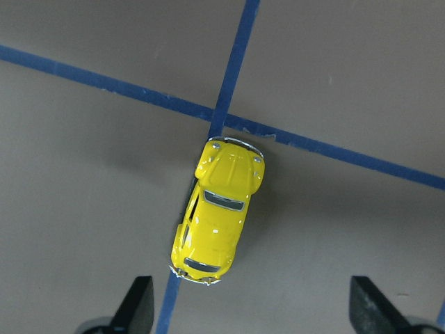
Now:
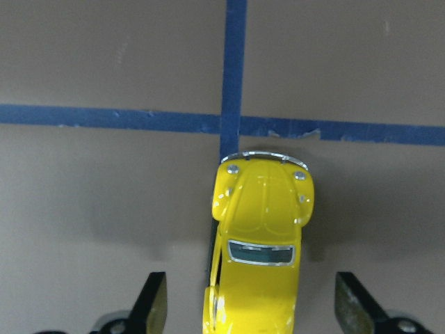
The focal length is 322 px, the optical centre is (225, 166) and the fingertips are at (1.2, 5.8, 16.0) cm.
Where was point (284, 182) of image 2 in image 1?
[246, 162]
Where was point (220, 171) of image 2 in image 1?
[207, 145]
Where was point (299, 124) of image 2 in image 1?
[263, 128]
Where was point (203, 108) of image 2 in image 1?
[204, 102]
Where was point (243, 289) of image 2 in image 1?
[207, 220]
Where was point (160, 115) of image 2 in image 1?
[174, 100]
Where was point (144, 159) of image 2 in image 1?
[156, 127]
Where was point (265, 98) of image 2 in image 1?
[245, 105]
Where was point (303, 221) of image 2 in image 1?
[253, 190]
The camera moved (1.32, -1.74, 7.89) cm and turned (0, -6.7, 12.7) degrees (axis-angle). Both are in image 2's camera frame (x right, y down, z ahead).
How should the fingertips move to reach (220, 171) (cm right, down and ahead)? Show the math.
In image 1: (207, 145)
Lens distortion: small
Without the rotation = (207, 145) rotated by (0, 6.7, -12.7) degrees = (240, 145)
Parallax in y = 145 − 171 = -26 px
Pixels from centre = 145 − 166 = -21 px
Depth = (focal length × move down − pixels from centre × move ahead) ÷ parallax = (322 × (-1.74) − (-21) × 7.89) ÷ (-26) = (-560.28 − (-165.69)) ÷ (-26) = -394.59 ÷ (-26) = 15.2 cm
Right of the camera = (x − centre x) × depth ÷ focal length = (220 − 225) × 15.2 ÷ 322 = -0.2 cm
Down from the camera = (y − centre y) × depth ÷ focal length = (171 − 166) × 15.2 ÷ 322 = 0.2 cm
Offset = (right, down, depth) − fingertips = (-0.2, 0.2, 15.2) − (1.2, 5.8, 16.0) = (-1.4, -5.6, -0.8) cm
If I closed now, would that point be between the fingertips? no
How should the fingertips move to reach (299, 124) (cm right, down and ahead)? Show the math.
In image 1: (263, 128)
Lens distortion: small
Without the rotation = (263, 128) rotated by (0, 6.7, -12.7) degrees = (292, 115)
Parallax in y = 115 − 124 = -9 px, too small to triangulate
Estimated depth ≈ 16.6 cm
Right of the camera = (x − centre x) × depth ÷ focal length = (299 − 225) × 16.6 ÷ 322 = 3.8 cm
Down from the camera = (y − centre y) × depth ÷ focal length = (124 − 166) × 16.6 ÷ 322 = -2.2 cm
Offset = (right, down, depth) − fingertips = (3.8, -2.2, 16.6) − (1.2, 5.8, 16.0) = (2.6, -8.0, 0.6) cm
If I closed now, would that point be between the fingertips? no
